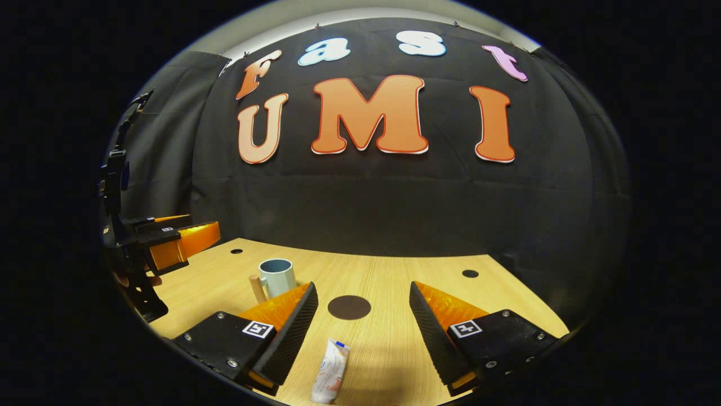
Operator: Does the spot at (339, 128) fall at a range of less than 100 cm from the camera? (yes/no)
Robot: Yes
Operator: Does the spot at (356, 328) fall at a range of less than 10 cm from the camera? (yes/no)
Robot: No
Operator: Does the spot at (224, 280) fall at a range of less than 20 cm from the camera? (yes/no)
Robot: No
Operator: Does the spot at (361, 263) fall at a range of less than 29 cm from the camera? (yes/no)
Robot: No
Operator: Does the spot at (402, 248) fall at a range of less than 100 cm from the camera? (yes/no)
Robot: Yes
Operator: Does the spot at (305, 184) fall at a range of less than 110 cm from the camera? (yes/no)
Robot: Yes
